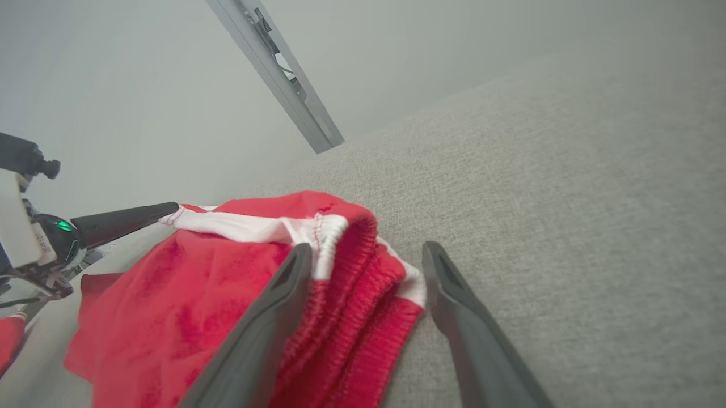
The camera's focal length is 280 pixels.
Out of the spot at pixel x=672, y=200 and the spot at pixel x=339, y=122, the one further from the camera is the spot at pixel x=339, y=122.
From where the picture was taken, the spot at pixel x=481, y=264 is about 4.3 inches away.
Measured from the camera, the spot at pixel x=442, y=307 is 3.2 inches away.
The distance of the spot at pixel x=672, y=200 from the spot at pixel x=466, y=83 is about 18.1 inches.
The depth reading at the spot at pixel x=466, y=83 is 18.8 inches.
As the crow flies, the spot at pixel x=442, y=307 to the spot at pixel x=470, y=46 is 19.5 inches.
